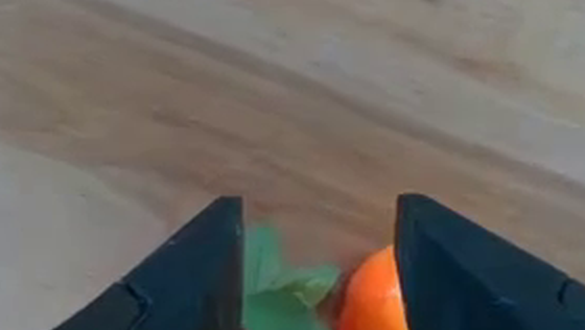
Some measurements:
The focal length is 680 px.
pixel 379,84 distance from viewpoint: 0.138 m
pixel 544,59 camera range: 0.139 m
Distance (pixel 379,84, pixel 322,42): 0.014 m
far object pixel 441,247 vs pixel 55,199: pixel 55,199
